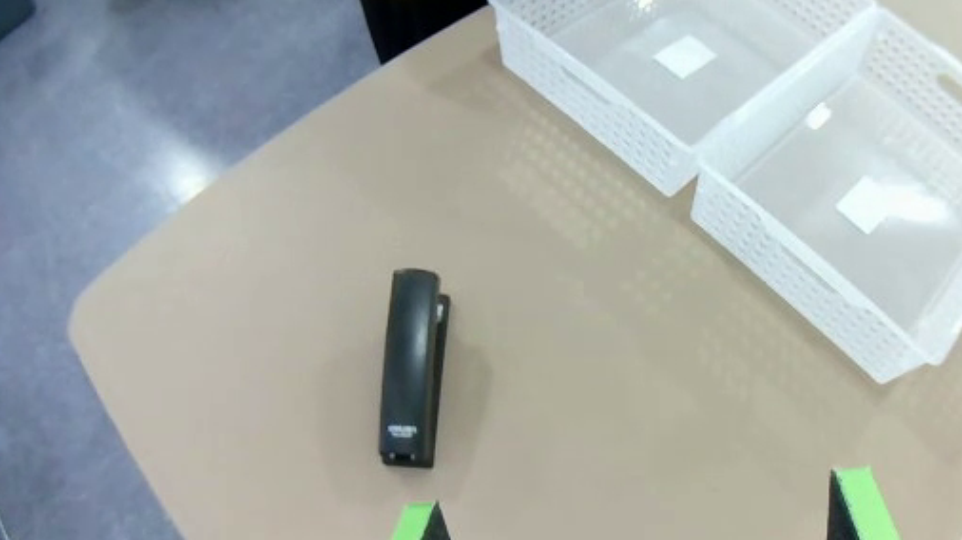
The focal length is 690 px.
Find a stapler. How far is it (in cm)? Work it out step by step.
Pixel: (411, 362)
Edges: (402, 467), (423, 270)
Size in pixels = √((423 − 402)² + (467 − 270)²) = 198 px
True size ≈ 11.9 cm
Depth = focal length × true size ÷ size in pixels = 690 × 11.9 ÷ 198 = 41.5 cm
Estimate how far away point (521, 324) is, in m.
0.469
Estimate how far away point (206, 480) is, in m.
0.397
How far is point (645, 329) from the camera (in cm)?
47.6
